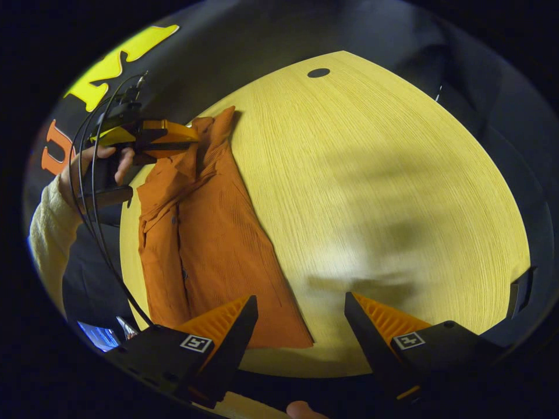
Q1. Which is the more distant of the table at column 393, row 192 and the garment at column 207, row 232?
A1. the garment

Q2. how far apart the garment at column 207, row 232 and the table at column 393, row 192
A2. about 29.7 centimeters

Q3. What's farther from the viewpoint: the spot at pixel column 360, row 222 or the spot at pixel column 207, row 195?
A3. the spot at pixel column 207, row 195

